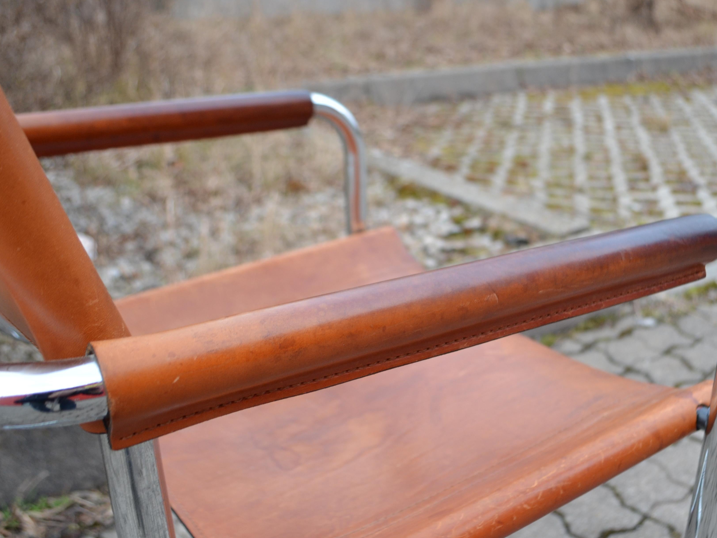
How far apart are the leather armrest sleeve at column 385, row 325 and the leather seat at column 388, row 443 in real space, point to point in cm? 22.2 centimetres
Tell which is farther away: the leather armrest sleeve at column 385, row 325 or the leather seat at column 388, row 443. the leather seat
